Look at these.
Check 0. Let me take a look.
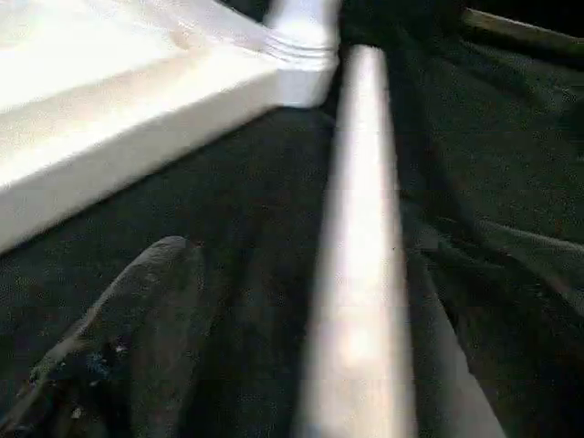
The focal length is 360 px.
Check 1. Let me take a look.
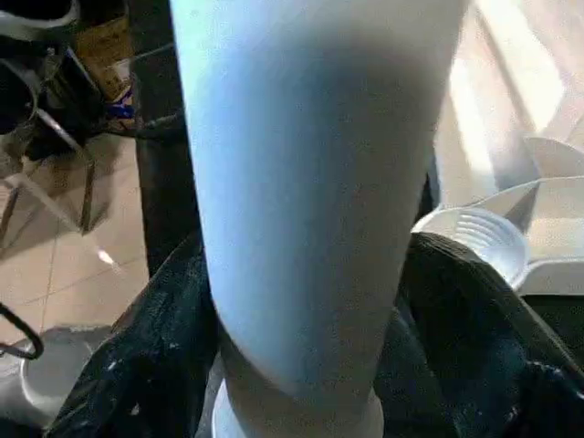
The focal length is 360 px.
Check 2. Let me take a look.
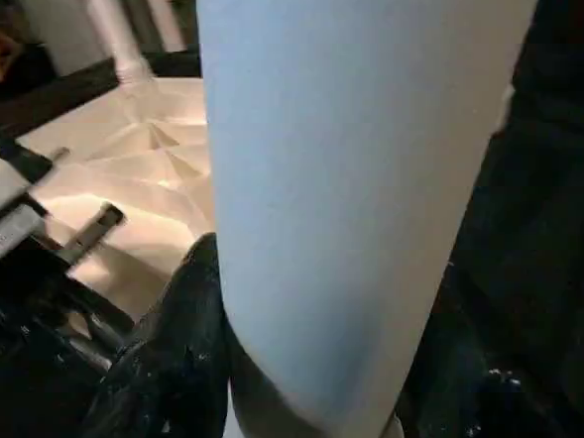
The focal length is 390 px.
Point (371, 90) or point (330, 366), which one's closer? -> point (371, 90)
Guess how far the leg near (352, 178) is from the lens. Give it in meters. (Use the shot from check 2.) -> approx. 0.048 meters
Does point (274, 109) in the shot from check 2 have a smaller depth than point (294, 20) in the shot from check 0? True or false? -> true
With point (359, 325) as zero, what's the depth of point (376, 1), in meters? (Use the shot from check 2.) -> approx. -0.021 meters
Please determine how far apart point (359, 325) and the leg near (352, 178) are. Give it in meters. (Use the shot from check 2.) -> approx. 0.025 meters
